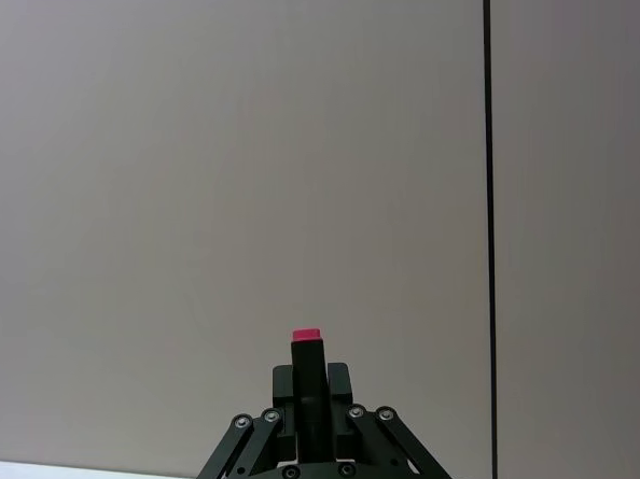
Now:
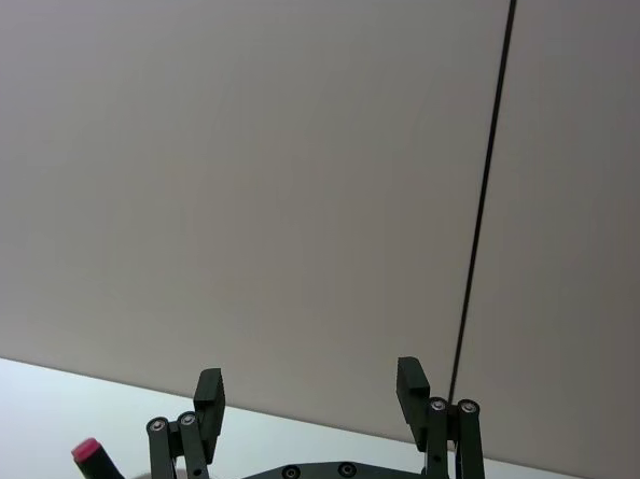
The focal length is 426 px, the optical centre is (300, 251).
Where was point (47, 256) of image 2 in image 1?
[44, 343]
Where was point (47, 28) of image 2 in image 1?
[15, 123]
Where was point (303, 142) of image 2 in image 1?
[282, 203]
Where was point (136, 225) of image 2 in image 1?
[128, 302]
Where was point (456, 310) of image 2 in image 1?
[464, 351]
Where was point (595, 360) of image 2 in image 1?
[618, 385]
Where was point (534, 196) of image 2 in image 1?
[526, 228]
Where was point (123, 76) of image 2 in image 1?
[94, 160]
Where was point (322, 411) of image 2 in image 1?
hidden
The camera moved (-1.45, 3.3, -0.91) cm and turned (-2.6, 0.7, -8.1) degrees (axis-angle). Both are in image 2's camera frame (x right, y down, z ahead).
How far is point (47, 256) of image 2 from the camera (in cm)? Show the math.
Match in image 1: (44, 343)
Lens distortion: small
With the camera's turn undone = (44, 343) rotated by (2.6, -0.7, 8.1) degrees = (30, 286)
Disparity in y = 286 - 256 = 30 px
Pixels from centre = 286 - 251 = 35 px
Depth = (focal length * move down - pixels from centre * move ahead) / disparity = (426 * 3.3 - 35 * (-0.91)) / 30 = (1405.8 - (-31.85)) / 30 = 1437.65 / 30 = 47.9 cm
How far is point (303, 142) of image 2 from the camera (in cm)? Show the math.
Match in image 1: (282, 203)
Lens distortion: small
With the camera's turn undone = (282, 203) rotated by (2.6, -0.7, 8.1) degrees = (285, 181)
Disparity in y = 181 - 142 = 39 px
Pixels from centre = 181 - 251 = -70 px
Depth = (focal length * move down - pixels from centre * move ahead) / disparity = (426 * 3.3 - (-70) * (-0.91)) / 39 = (1405.8 - 63.7) / 39 = 1342.1 / 39 = 34.4 cm
